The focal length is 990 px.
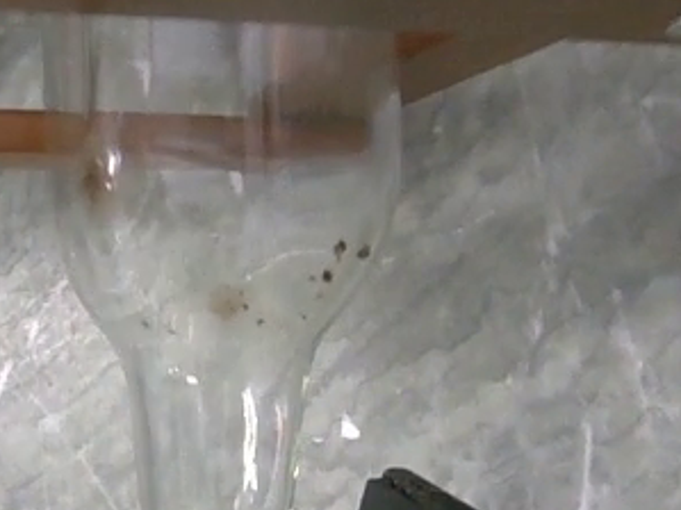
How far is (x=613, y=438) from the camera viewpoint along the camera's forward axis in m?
0.217

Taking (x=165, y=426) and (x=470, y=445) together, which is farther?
(x=470, y=445)

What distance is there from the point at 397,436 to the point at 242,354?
8.0 centimetres

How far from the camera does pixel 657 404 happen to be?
216 millimetres

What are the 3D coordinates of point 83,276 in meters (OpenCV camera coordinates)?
(-0.042, 0.003, 0.160)

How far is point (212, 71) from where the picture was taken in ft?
0.499

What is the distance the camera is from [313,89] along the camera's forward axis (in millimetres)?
158

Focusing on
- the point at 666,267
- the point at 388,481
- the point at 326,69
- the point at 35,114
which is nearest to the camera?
the point at 388,481

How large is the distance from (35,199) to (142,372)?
0.120m

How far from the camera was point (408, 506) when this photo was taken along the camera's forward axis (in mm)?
127

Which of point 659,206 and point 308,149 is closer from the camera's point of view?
point 308,149

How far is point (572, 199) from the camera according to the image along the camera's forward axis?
0.734ft

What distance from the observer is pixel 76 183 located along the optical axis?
155 mm

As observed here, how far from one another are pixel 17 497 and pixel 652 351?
16.5 cm

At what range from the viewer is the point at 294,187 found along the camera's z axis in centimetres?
15.7

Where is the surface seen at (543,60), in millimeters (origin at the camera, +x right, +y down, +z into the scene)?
(41, -40, 228)

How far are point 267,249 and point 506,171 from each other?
0.086 meters

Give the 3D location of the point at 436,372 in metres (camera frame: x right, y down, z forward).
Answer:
(0.020, 0.027, 0.229)

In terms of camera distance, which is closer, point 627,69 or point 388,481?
point 388,481

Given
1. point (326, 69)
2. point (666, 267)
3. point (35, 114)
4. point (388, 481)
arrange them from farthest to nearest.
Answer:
point (666, 267) > point (35, 114) > point (326, 69) > point (388, 481)

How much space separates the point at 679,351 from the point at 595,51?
0.064 m

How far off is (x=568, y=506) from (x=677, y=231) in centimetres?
6.0

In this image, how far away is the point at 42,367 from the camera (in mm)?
262
